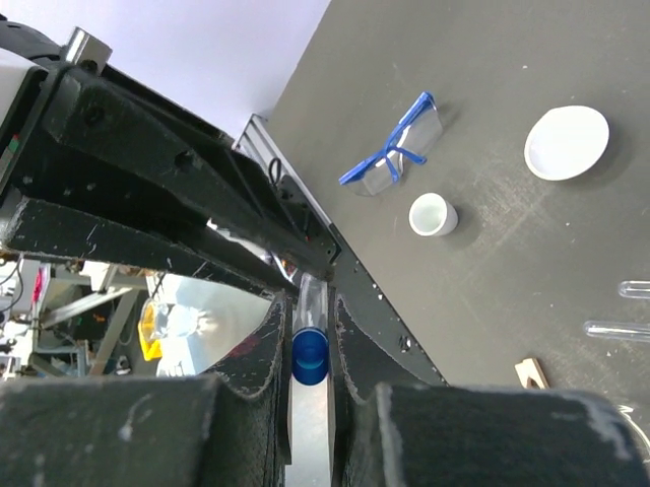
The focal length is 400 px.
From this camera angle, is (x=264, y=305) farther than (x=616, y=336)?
Yes

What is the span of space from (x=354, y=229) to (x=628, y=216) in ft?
1.005

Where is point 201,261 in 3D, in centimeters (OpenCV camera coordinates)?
(-5.2, 0.6, 16.7)

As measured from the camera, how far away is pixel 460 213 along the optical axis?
1.408 ft

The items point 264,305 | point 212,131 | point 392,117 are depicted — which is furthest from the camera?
point 264,305

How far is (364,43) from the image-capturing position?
0.590 metres

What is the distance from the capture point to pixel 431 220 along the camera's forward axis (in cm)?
42.3

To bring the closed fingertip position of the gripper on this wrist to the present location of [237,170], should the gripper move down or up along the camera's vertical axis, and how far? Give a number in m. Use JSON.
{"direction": "up", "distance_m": 0.056}

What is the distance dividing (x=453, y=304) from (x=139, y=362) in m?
3.127

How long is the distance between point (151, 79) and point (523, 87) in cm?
58.8

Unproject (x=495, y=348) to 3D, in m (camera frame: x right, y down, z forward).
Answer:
(0.163, 0.098, 0.380)

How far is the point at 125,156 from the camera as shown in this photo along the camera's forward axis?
0.452 ft

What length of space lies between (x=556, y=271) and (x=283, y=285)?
279 mm

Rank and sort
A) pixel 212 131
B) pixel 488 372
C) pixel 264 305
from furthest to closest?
pixel 264 305 → pixel 488 372 → pixel 212 131

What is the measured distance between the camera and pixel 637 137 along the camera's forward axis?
31.9 cm

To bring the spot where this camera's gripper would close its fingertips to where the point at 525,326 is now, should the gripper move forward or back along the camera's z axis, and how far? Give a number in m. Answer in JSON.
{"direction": "forward", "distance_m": 0.213}

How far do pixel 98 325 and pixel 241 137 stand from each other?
299.9 cm

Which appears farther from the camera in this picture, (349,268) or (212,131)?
(349,268)

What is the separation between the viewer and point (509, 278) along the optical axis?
38.0 centimetres

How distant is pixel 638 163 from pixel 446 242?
0.180m

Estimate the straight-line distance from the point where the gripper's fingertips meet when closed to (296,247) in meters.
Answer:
0.035

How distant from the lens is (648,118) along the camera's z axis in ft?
1.036

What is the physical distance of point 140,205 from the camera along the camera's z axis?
0.163 meters

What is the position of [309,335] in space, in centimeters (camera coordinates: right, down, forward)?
(-0.4, 2.2, 10.1)

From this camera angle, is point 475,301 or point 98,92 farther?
point 475,301

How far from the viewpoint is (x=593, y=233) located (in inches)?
13.07

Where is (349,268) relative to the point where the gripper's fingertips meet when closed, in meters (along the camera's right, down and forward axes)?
(0.037, 0.009, 0.390)
